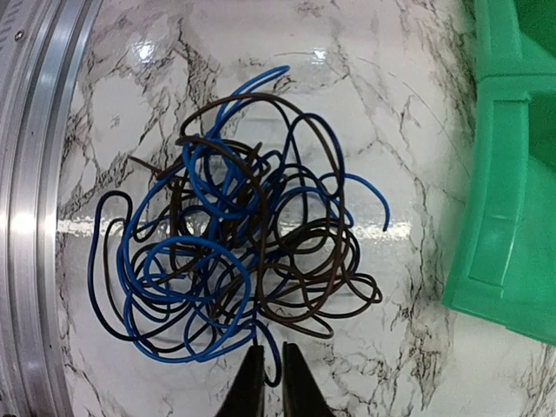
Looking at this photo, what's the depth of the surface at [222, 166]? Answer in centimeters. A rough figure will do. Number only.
14
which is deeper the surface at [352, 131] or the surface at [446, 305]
surface at [352, 131]
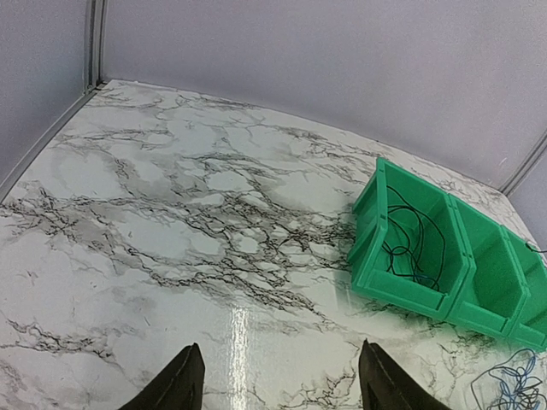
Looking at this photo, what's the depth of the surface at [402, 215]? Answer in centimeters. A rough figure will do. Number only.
40
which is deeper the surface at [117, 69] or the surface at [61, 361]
surface at [117, 69]
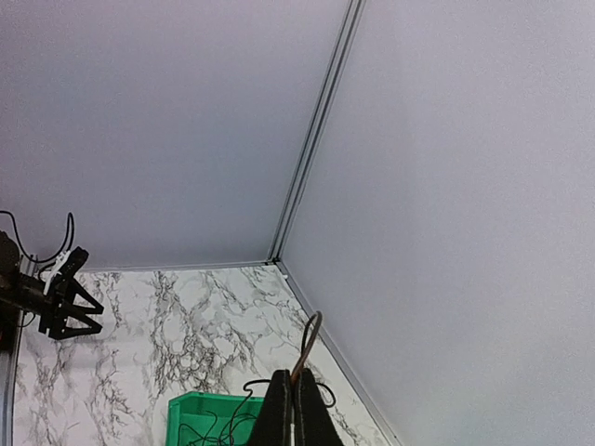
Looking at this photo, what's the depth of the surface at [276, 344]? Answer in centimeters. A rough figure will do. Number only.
71
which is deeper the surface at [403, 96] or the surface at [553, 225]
surface at [403, 96]
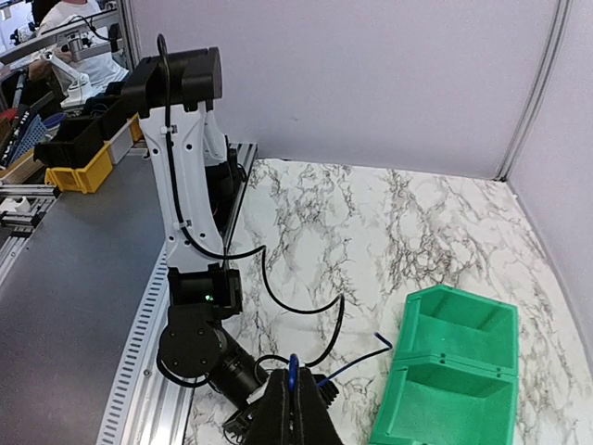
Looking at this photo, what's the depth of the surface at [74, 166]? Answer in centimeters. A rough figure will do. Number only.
63
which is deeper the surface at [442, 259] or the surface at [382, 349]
surface at [442, 259]
